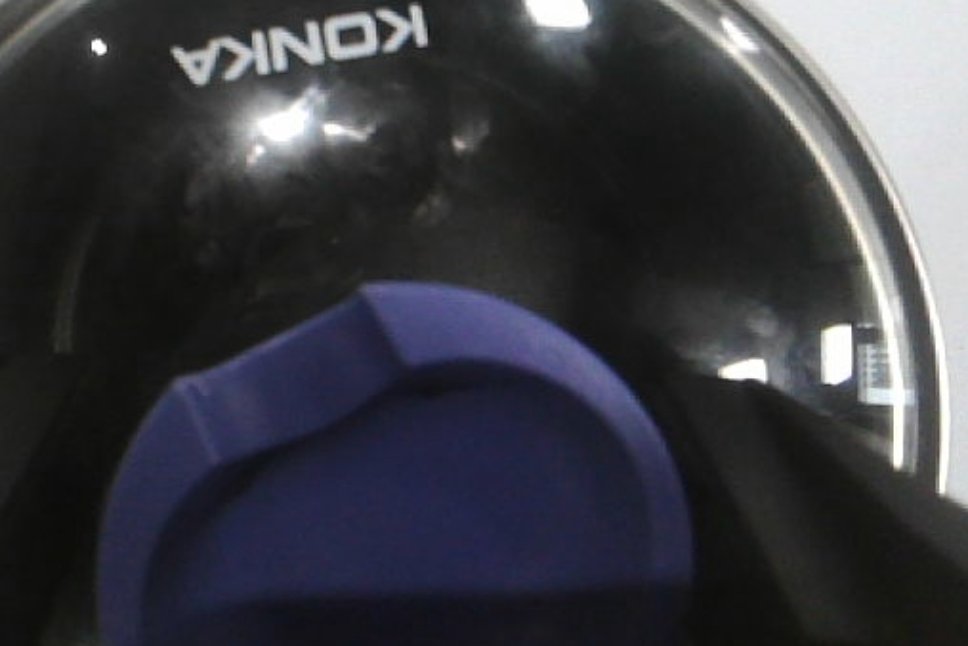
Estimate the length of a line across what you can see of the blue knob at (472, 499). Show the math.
True span ≈ 5.8 cm
Endpoints: (107, 499), (686, 499)
Apparent span = 686 - 107 = 579 px
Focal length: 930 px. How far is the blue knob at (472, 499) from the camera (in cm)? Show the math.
Depth = focal length × true span / apparent span = 930 × 5.8 / 579 = 9.3 cm
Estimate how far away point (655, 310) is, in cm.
14.1
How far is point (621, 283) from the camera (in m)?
0.14
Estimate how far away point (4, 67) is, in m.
0.14
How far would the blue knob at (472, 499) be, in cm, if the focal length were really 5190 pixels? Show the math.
Depth = focal length × true span / apparent span = 5190 × 5.8 / 579 = 52.0 cm
